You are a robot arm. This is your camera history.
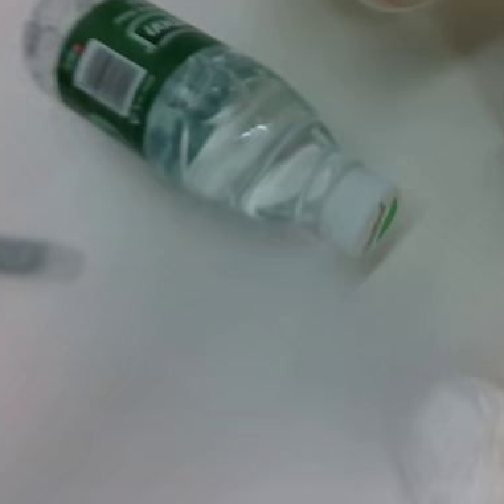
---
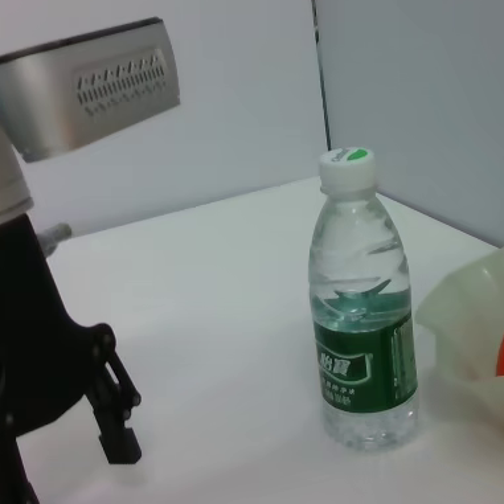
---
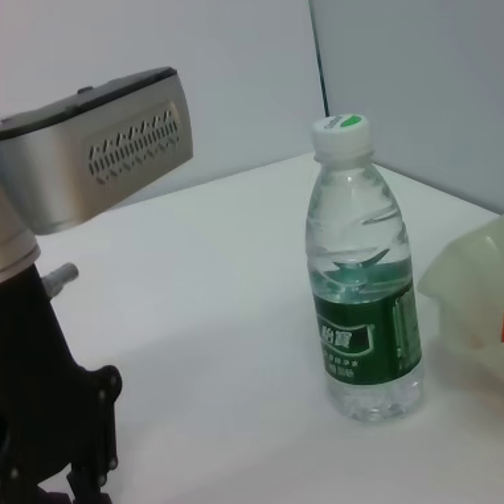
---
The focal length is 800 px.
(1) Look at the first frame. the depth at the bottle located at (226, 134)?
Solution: It's about 30.8 cm away.
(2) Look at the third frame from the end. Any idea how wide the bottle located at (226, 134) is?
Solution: I'd estimate 5.9 cm.
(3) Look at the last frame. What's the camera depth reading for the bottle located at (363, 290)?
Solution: I'd estimate 44.2 cm.
